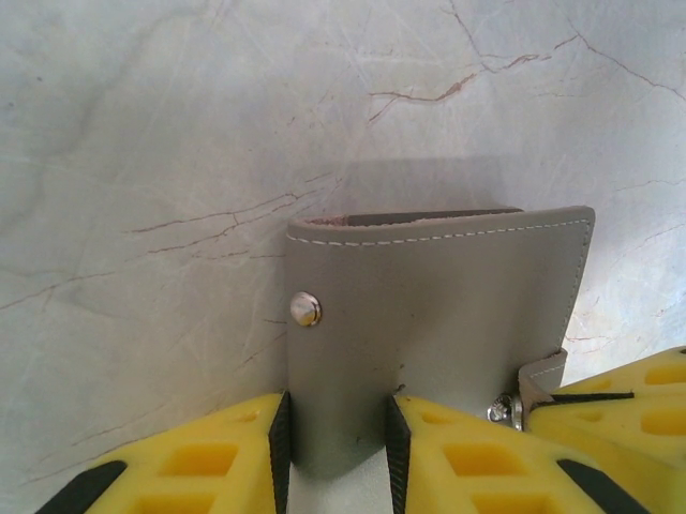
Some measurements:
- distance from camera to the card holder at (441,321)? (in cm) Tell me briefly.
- Along the camera's viewing axis, the card holder at (441,321) is 9.1 cm out.
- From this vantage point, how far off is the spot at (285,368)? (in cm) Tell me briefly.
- From where the picture was taken, the spot at (285,368) is about 9.5 cm away.
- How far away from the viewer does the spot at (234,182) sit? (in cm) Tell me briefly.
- In camera coordinates, the spot at (234,182) has a depth of 7.8 cm.
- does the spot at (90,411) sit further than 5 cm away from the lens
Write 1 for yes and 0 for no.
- 1
